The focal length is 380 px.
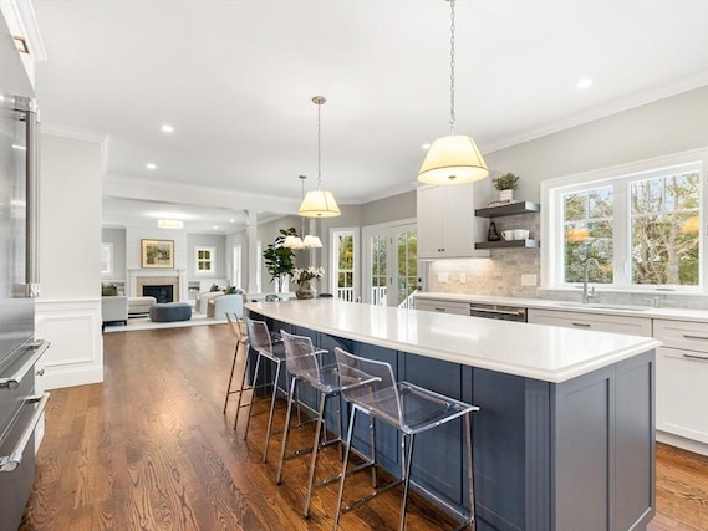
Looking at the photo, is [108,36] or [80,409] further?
[80,409]

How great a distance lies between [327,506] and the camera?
1.96m

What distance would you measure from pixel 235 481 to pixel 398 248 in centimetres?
515

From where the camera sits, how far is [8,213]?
1393mm

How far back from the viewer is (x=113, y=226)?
446 inches

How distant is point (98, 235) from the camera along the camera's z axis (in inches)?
159

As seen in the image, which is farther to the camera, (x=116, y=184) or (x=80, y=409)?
(x=116, y=184)

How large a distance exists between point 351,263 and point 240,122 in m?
4.55

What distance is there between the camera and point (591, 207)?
371 centimetres

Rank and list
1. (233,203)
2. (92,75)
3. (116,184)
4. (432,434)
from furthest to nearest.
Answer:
(233,203)
(116,184)
(92,75)
(432,434)

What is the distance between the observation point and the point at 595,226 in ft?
12.1

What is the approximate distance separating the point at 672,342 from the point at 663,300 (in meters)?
0.67

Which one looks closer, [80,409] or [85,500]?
[85,500]

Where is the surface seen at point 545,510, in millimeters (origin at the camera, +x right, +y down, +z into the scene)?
(669, 855, 1333)

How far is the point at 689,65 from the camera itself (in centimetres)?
274

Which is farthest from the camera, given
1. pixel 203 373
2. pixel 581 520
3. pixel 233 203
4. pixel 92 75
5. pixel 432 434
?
pixel 233 203

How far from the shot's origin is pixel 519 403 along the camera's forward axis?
4.97ft

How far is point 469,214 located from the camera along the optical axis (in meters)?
4.36

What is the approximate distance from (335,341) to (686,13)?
2.86m

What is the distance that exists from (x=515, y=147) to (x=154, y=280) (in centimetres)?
1060

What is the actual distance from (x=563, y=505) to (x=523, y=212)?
3235 mm

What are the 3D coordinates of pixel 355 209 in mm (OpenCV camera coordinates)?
(29, -1168, 7992)

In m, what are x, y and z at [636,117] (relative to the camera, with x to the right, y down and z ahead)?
(2.43, -1.27, 3.28)
